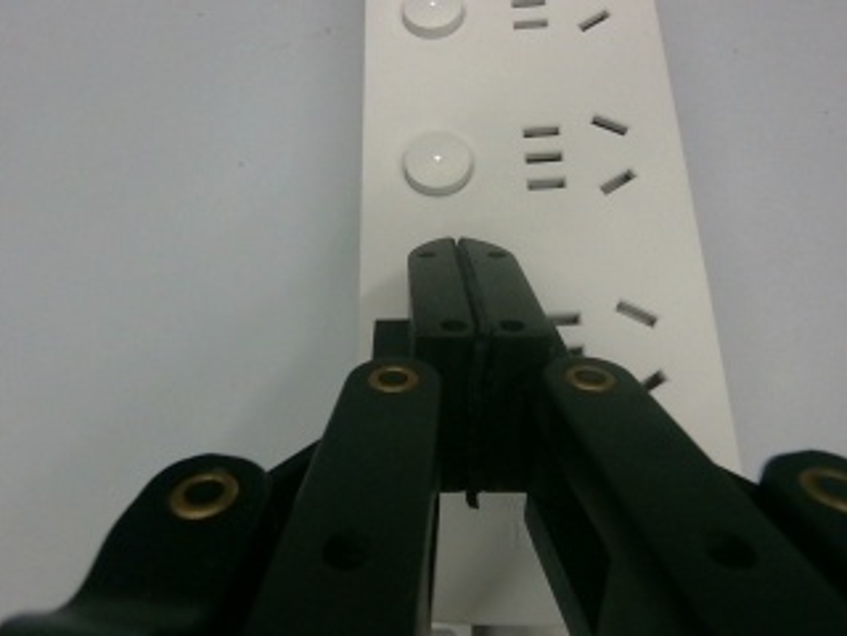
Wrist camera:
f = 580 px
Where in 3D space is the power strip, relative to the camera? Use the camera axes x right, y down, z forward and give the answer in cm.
2.4, -3.5, 12.7
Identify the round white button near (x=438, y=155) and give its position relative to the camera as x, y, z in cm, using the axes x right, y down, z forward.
0.5, -3.6, 12.7
